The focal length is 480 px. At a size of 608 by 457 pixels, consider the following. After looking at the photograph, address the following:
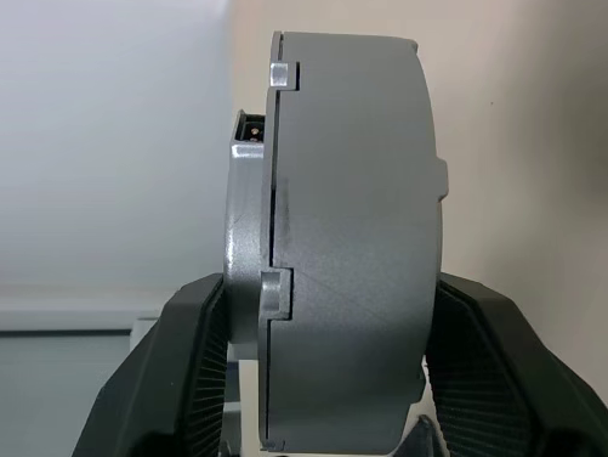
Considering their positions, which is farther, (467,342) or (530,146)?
(530,146)

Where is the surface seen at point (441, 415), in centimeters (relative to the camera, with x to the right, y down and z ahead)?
(2.5, 3.5, 9.1)

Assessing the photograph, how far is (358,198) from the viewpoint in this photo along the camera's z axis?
8.3 cm

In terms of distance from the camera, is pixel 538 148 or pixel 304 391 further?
pixel 538 148

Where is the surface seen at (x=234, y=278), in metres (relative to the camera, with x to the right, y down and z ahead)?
(-0.013, 0.010, 0.090)

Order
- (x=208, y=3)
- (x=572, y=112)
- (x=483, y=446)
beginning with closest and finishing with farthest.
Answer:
(x=483, y=446) → (x=572, y=112) → (x=208, y=3)

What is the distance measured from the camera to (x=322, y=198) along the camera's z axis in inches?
3.26

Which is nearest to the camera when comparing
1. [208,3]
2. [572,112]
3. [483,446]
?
[483,446]

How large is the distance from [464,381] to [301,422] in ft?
0.102

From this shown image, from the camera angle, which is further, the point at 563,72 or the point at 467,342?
the point at 563,72

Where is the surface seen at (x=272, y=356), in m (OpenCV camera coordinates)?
(-0.006, 0.022, 0.082)

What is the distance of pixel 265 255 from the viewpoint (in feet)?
0.261

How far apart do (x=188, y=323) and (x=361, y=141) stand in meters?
0.044

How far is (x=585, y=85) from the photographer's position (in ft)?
0.518

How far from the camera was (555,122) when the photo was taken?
0.168m

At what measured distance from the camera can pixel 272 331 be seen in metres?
0.080

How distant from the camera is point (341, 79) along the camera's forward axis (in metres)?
0.096

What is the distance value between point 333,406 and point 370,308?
0.84 inches

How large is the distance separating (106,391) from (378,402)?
4.7cm

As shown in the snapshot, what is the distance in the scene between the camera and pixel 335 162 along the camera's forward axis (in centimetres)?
8.6

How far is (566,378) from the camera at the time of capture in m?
0.068

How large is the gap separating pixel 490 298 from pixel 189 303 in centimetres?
5.1
